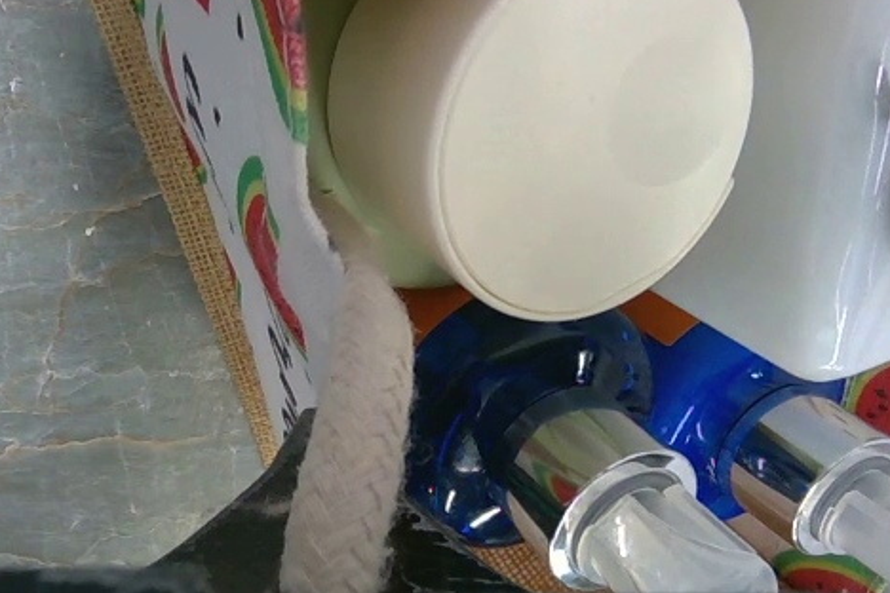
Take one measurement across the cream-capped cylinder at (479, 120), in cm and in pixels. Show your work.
Actual size ≈ 5.2 cm
Endpoints: (327, 118), (745, 124)
Apparent size = √((745 − 327)² + (124 − 118)²) = 418 px
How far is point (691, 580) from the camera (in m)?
0.103
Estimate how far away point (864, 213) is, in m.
0.104
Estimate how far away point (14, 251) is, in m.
0.222
